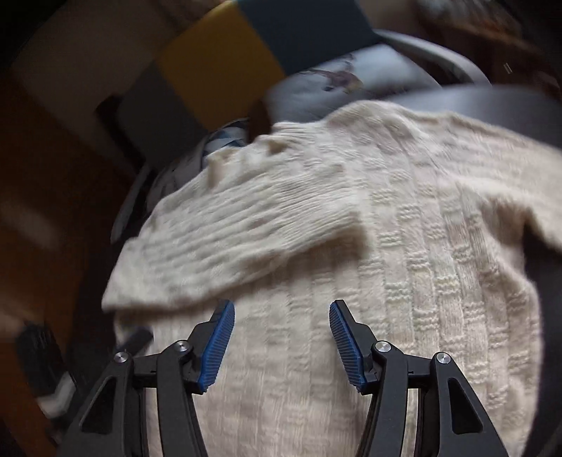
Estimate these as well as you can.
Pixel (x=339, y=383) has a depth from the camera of 0.099 meters.
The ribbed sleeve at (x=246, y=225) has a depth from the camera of 0.189 meters.
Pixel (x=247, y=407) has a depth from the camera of 0.112 meters.
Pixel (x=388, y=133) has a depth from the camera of 0.155 meters.
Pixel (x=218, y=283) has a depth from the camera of 0.175 meters.
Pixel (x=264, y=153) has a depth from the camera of 0.232 meters.
